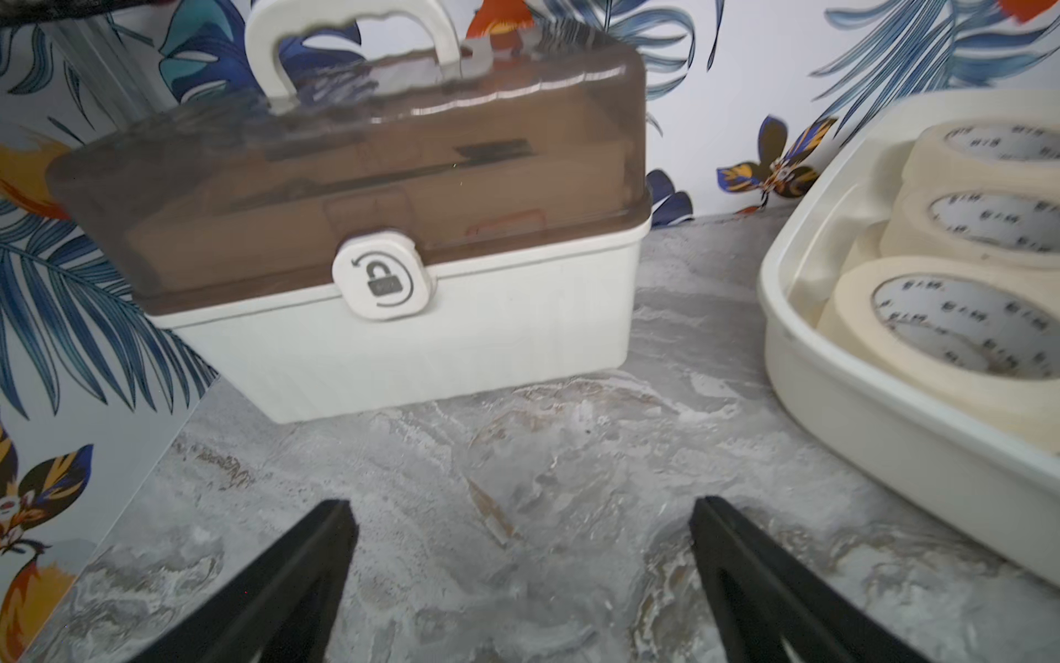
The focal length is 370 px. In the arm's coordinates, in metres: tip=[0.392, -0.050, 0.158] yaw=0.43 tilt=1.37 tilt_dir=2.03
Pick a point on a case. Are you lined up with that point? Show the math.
Case: at (401, 356)
Spot straight below the gripper: (558, 660)
Offset right in the picture: about -0.098 m
Offset up in the picture: about 0.148 m
Picture right, in the arm's axes = (cos(yaw), sin(yaw)) = (cos(0.43), sin(0.43)) = (0.909, 0.417)
Picture up, in the arm's axes = (-sin(yaw), cos(yaw)) = (-0.417, 0.909)
Move = offset right * picture right + offset up * picture up = -0.098 * (0.909, 0.417) + 0.148 * (-0.417, 0.909) = (-0.151, 0.094) m
Goal = tip + move = (0.392, -0.050) + (-0.151, 0.094) = (0.241, 0.044) m
Distance to move = sqrt((-0.151)^2 + 0.094^2) = 0.178 m
Lined up (within 0.02 m)? 0.178 >= 0.02, so no
